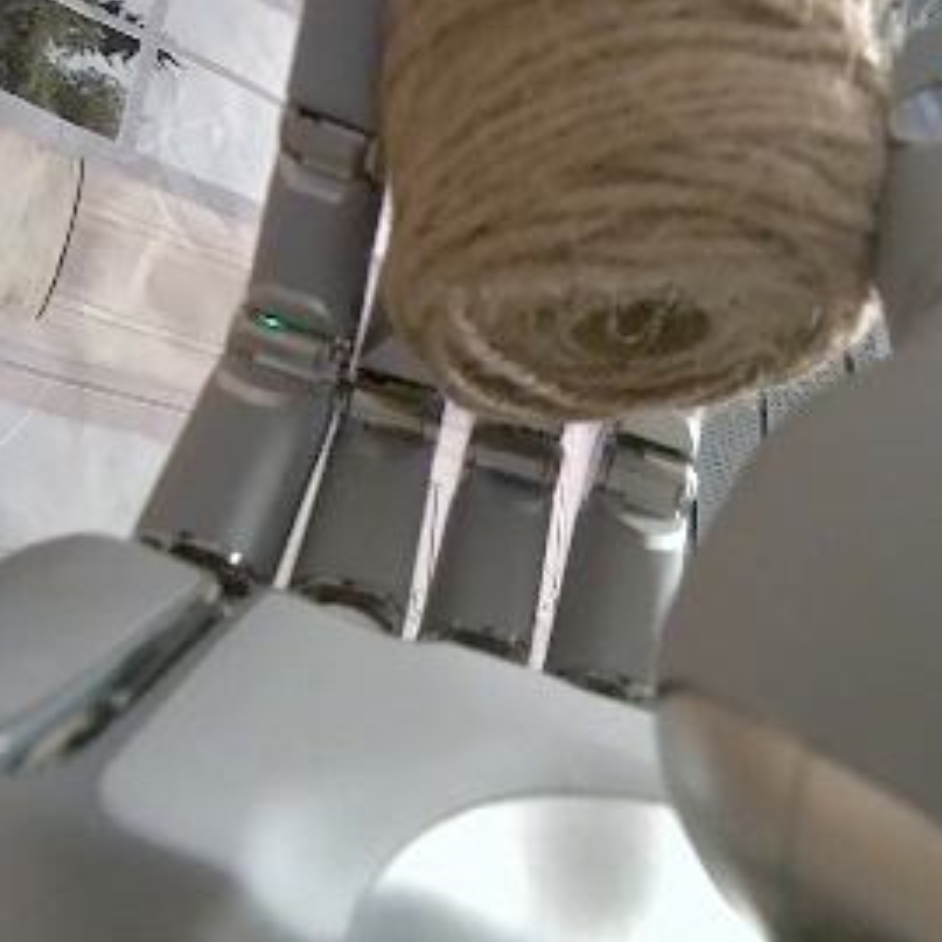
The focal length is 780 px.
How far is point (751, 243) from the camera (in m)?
0.082
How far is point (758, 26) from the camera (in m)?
0.082
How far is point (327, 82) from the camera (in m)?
0.104
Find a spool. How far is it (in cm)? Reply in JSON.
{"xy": [639, 43], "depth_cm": 8.0}
